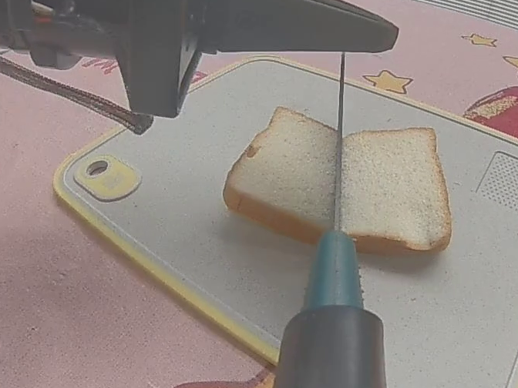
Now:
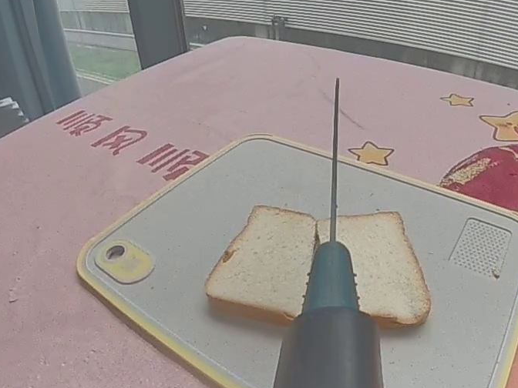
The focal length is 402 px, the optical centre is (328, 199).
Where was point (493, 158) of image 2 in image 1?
out of view
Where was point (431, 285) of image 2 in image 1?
[457, 216]
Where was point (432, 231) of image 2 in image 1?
[457, 161]
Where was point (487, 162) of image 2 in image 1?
[513, 99]
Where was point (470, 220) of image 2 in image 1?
[498, 153]
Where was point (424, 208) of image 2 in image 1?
[448, 137]
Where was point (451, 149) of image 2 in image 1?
[473, 85]
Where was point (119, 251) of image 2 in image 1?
[101, 166]
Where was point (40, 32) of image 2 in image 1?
out of view
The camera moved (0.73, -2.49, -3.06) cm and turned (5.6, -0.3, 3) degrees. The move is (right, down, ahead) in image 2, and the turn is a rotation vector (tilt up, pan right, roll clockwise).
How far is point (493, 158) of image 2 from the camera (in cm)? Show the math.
In image 1: out of view, so can't triangulate
Depth ≈ 33.4 cm
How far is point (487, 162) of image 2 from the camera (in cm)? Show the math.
In image 1: (513, 99)
Lens distortion: too large to triangulate
Depth ≈ 33.0 cm
